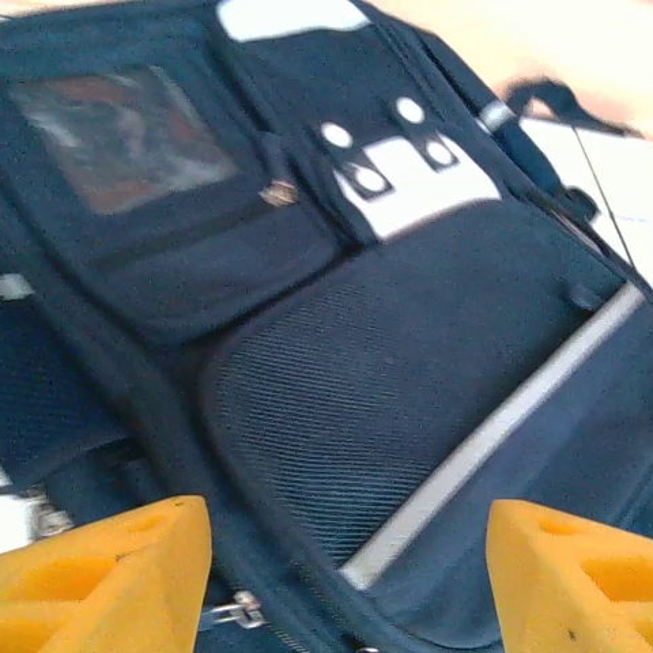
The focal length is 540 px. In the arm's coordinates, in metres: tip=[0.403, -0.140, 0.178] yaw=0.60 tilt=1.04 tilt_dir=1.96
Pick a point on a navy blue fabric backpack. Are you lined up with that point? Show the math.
Navy blue fabric backpack: at (244, 255)
Where the gripper would land, going straight down: (241, 586)
Error right in the picture ≈ -0.012 m
Error up in the picture ≈ 0.135 m
Picture right, in the arm's axes = (cos(yaw), sin(yaw)) = (cos(0.60), sin(0.60)) = (0.825, 0.565)
Picture up, in the arm's axes = (-sin(yaw), cos(yaw)) = (-0.565, 0.825)
Move = error right × picture right + error up × picture up = -0.012 × (0.825, 0.565) + 0.135 × (-0.565, 0.825) = (-0.086, 0.105) m
New position = tip + move = (0.403, -0.140) + (-0.086, 0.105) = (0.317, -0.035) m
Length of the move = √((-0.086)² + 0.105²) = 0.136 m
Lined up (within 0.02 m)? 0.136 ≥ 0.02, so no
